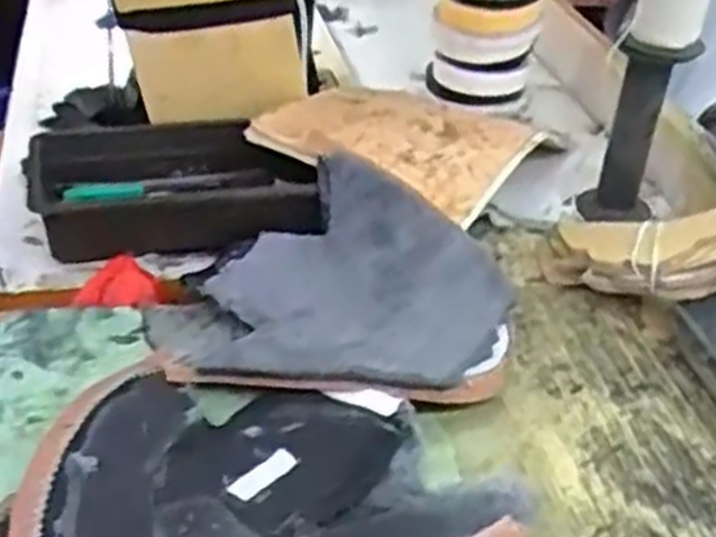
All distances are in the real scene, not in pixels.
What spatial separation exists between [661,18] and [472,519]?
0.387 m

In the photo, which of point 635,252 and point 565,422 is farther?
point 635,252

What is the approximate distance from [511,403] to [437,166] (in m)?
0.204

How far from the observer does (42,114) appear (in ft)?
3.093

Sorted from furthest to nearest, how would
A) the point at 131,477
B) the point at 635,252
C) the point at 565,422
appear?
the point at 635,252, the point at 565,422, the point at 131,477

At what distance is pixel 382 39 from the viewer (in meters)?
1.079

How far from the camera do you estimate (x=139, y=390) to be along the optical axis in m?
0.548

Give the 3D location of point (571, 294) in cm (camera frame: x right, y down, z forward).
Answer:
(15.8, 2.0, 70.5)

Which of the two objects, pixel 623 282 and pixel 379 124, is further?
pixel 379 124

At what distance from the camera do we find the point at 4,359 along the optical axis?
0.586 m

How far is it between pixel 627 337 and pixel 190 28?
0.414 m

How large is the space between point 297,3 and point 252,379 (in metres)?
0.336

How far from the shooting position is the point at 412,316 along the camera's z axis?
2.071ft

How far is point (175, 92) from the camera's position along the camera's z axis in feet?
2.578

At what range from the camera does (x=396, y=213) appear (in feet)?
2.234

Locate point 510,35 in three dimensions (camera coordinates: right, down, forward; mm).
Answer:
(137, -209, 866)

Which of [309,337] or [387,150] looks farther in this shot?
[387,150]

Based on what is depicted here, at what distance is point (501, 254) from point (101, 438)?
0.359 metres

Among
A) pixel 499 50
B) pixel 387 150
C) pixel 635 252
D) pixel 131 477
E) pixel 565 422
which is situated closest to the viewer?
pixel 131 477

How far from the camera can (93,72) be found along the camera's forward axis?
45.84 inches

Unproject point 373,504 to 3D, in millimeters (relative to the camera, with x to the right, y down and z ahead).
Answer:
(8, 126, 500)

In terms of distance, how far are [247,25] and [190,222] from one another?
6.71 inches

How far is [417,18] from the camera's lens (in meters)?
1.076
